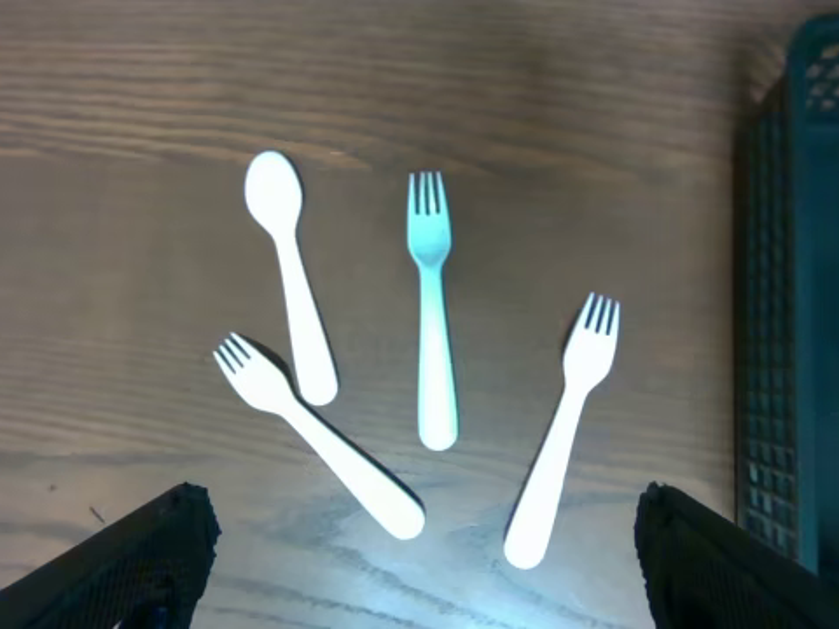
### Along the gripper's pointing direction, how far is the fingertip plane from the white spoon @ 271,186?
0.278 meters

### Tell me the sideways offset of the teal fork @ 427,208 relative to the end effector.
Right by 0.005 meters

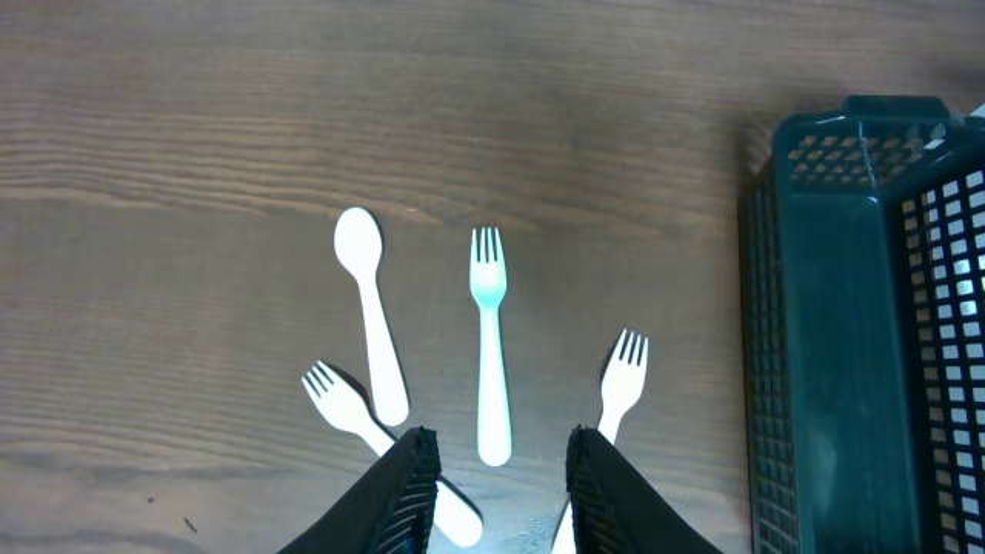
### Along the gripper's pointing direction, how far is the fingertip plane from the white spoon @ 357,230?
0.275 meters

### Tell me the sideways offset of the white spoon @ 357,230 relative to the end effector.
Left by 0.102 meters

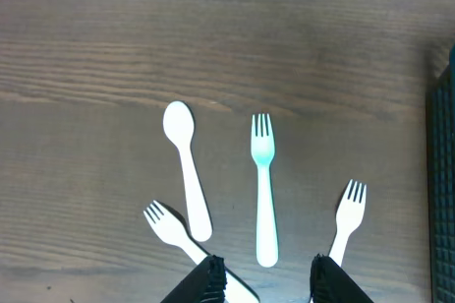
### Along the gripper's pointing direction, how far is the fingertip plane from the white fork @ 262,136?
0.256 meters

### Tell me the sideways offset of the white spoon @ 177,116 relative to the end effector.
Left by 0.099 meters

